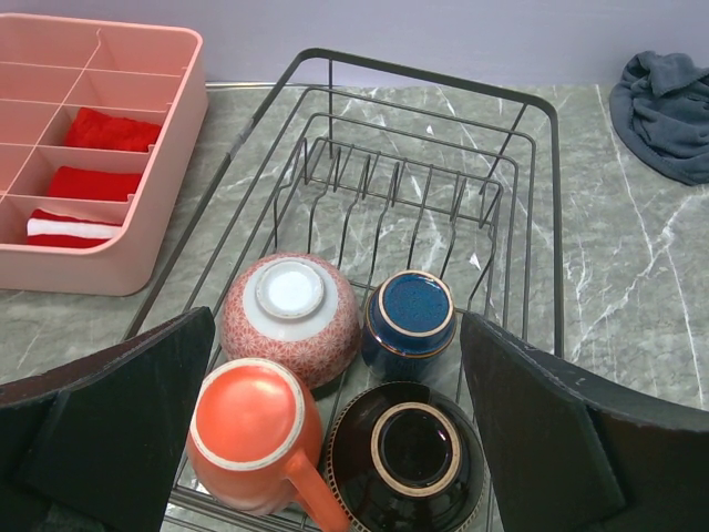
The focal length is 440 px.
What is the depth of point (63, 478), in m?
0.074
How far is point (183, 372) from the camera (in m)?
0.124
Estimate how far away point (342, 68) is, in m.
0.569
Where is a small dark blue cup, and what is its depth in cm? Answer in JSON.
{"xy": [410, 313], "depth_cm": 28.4}
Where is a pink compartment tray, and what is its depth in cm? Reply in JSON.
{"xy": [62, 65], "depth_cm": 48.3}
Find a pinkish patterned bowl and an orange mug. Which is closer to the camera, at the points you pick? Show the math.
Pinkish patterned bowl: pixel (291, 313), depth ~ 30.1 cm
Orange mug: pixel (255, 440), depth ~ 21.1 cm
Compare the depths: 21.1 < 30.1
Closer: orange mug
